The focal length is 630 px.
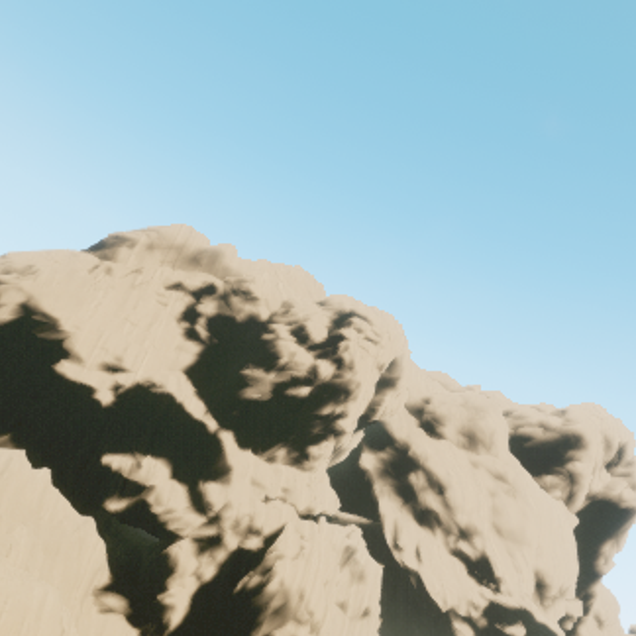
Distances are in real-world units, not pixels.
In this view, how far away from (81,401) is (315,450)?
19883mm

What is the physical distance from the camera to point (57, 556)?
1729 inches

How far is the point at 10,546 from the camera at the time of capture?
38.4 m

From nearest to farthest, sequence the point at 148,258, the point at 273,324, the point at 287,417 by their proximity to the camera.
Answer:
the point at 287,417
the point at 273,324
the point at 148,258

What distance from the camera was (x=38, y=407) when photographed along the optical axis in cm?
5479

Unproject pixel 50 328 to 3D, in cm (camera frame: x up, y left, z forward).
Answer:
(-52, 2151, 5469)

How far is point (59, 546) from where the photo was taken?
44025mm

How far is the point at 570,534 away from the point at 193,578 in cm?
4931

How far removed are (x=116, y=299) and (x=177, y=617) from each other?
27031mm

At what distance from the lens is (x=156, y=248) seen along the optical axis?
227 ft

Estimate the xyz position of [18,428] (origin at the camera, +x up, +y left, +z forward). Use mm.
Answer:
(-8237, 22952, 53629)

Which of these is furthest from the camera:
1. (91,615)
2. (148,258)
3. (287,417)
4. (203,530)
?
(148,258)

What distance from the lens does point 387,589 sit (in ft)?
212

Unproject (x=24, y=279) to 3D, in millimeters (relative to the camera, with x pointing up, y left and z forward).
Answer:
(3598, 24434, 56253)

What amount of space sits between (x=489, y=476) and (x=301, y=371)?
3300 cm

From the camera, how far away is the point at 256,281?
6696cm

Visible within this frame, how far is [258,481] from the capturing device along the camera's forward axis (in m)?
54.7

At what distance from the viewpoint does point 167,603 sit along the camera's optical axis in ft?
157

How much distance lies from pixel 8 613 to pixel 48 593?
285 centimetres

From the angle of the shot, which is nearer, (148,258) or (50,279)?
(50,279)

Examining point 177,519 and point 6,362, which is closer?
point 177,519

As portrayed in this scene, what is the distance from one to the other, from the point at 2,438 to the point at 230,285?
78.1 ft

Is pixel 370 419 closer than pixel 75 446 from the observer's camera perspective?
No
